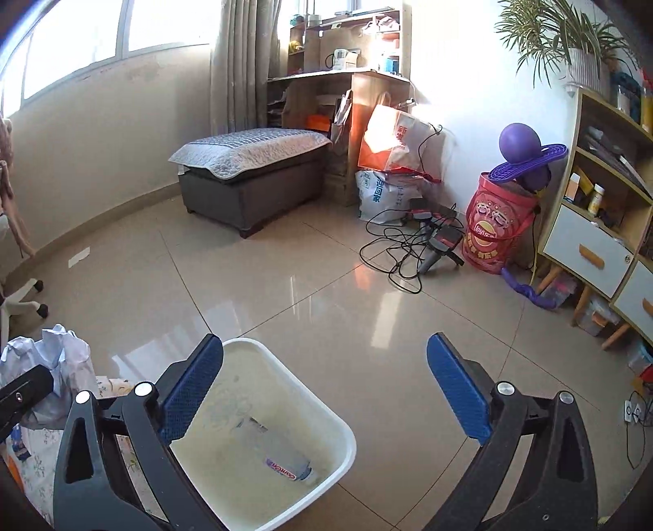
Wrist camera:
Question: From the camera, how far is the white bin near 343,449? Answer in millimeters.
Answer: 213 millimeters from the camera.

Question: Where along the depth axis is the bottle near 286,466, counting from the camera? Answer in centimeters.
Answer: Looks like 33.8 centimeters.

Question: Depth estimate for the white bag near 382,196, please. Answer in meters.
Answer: Somewhere near 1.058 meters.

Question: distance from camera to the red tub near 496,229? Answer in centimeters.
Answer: About 75.6 centimeters.

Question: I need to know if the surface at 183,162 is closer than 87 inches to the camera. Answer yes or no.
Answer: yes

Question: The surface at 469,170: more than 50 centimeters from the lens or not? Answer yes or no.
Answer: yes

